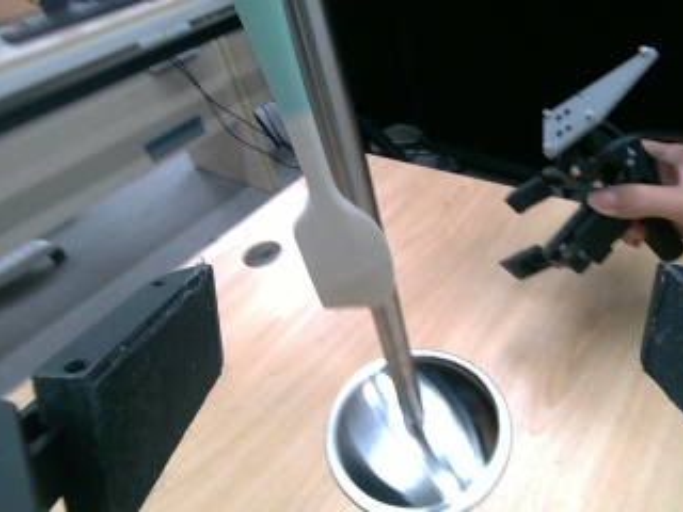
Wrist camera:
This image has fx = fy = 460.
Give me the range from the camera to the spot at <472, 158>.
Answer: The range from the camera to the spot at <472, 158> is 163.2 centimetres.
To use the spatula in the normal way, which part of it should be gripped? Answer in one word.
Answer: Handle
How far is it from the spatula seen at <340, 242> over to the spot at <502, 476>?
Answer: In the real scene, the spatula seen at <340, 242> and the spot at <502, 476> are separated by 24.5 centimetres, point to point.
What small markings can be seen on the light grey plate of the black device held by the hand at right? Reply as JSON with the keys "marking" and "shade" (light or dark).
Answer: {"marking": "dots", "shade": "dark"}
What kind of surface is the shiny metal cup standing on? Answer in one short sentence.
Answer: It is standing on a light wood-grain tabletop.
